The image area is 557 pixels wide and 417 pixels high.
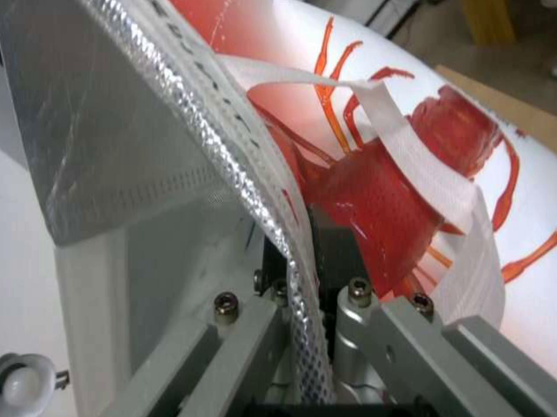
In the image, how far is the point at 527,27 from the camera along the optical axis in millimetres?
1488

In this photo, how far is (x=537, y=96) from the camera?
1.261 metres

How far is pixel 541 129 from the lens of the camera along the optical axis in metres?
0.424

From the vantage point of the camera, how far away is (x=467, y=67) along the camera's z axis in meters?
1.665
